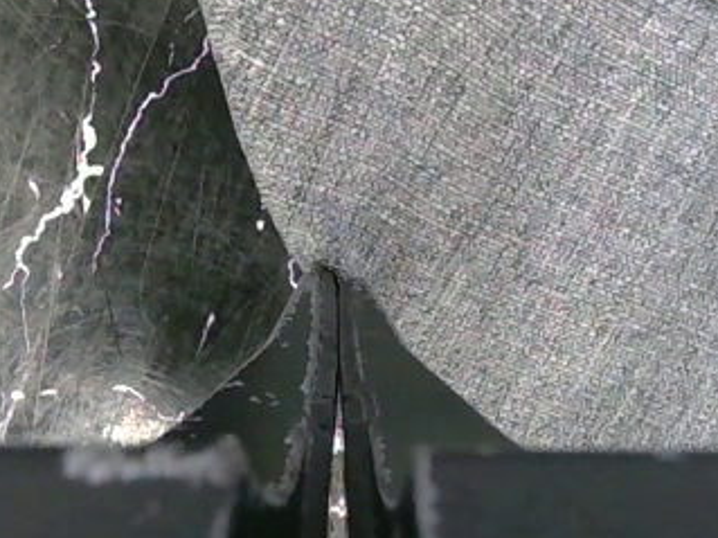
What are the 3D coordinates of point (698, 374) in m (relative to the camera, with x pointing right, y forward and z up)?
(0.063, 0.168, -0.019)

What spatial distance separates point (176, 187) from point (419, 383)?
0.219 feet

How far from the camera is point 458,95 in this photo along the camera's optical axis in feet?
0.471

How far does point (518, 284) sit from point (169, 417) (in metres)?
0.086

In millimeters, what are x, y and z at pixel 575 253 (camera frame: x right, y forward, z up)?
(38, 157, 3)

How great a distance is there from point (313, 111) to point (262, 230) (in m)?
0.023

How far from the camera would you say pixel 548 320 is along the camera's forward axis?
161 millimetres

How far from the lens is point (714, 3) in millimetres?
142

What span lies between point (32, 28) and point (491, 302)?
0.295 feet

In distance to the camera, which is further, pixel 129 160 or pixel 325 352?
pixel 129 160

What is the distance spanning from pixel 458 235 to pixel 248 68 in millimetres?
46

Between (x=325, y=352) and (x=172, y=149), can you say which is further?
(x=172, y=149)

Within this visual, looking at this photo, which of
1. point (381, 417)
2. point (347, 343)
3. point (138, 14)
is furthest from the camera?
point (138, 14)

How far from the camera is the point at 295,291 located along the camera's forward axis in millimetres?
131

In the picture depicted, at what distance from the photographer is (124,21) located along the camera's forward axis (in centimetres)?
13.6

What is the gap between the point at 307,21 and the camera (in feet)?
0.445

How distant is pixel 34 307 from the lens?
5.85 inches

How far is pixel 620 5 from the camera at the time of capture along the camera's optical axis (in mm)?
140

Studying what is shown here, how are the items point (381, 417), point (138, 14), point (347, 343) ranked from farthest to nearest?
point (138, 14)
point (347, 343)
point (381, 417)

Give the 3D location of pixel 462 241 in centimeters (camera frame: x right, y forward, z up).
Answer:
(1.8, 15.4, 0.5)

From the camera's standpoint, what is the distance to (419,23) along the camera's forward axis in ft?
0.453

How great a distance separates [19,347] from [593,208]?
10.1cm

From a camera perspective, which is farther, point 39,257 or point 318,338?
point 39,257
